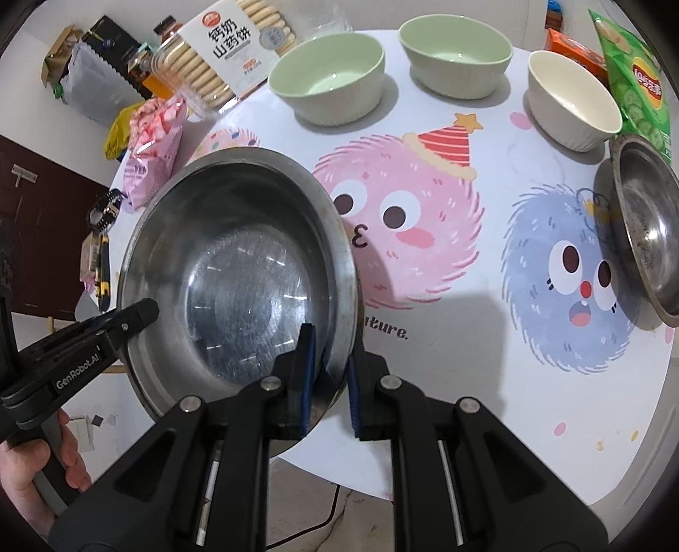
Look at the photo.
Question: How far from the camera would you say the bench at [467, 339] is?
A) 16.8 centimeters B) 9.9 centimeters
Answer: A) 16.8 centimeters

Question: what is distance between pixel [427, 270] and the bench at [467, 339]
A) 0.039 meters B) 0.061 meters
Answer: B) 0.061 meters

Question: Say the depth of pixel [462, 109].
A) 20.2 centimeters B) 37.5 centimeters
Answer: A) 20.2 centimeters

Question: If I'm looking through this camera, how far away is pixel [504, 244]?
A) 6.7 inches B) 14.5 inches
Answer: A) 6.7 inches

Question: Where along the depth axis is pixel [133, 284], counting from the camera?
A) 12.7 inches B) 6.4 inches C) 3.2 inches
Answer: B) 6.4 inches

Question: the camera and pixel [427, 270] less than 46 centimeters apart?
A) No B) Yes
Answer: B) Yes

